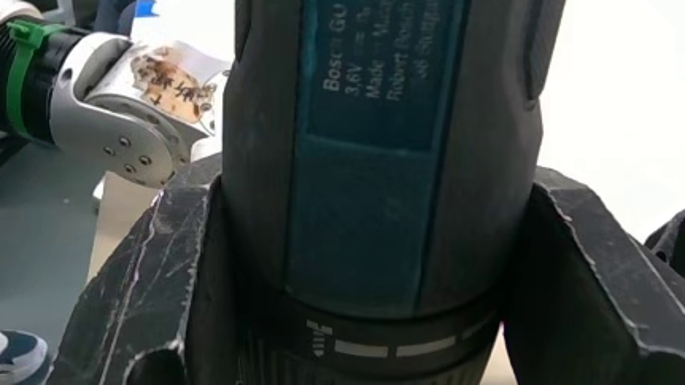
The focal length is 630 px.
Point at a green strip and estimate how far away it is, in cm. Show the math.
Pixel: (27, 34)
Edges: (7, 113), (38, 23)
Apparent size = sqrt((38 - 7)^2 + (113 - 23)^2) = 95 px
Actual size ≈ 4.2 cm
Depth = focal length * actual size / apparent size = 630 * 4.2 / 95 = 27.9 cm
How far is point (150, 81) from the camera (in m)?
0.267
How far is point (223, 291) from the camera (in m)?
0.071
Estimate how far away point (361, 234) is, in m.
0.066
